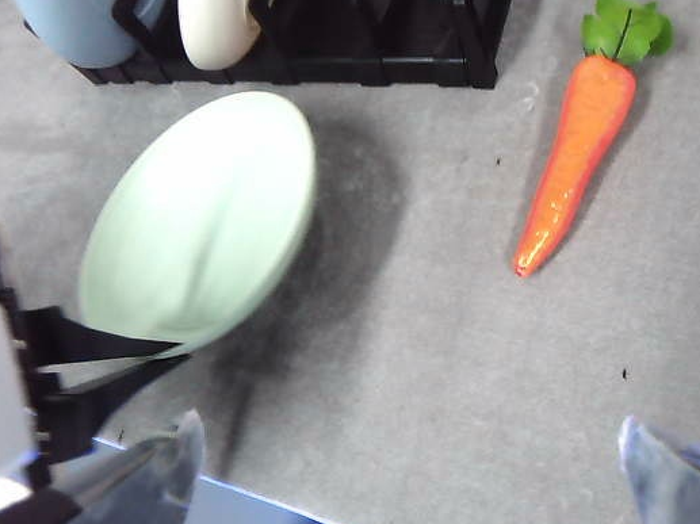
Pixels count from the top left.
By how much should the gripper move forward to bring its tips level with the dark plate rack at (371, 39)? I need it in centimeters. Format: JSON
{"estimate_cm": 36.3}
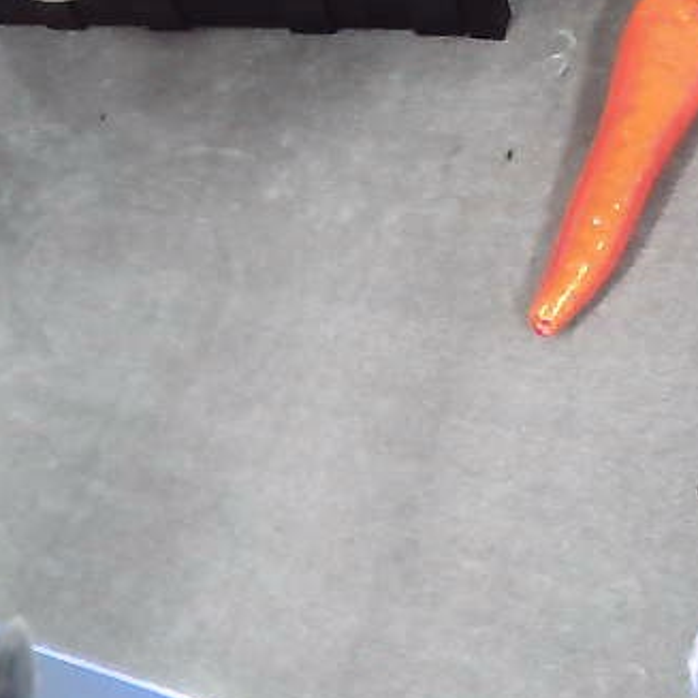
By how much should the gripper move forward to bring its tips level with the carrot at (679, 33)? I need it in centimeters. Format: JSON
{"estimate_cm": 27.4}
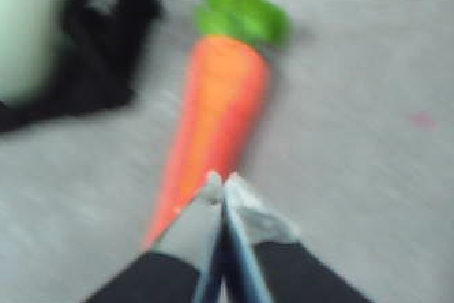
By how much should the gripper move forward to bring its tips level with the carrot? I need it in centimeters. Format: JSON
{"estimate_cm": 19.5}
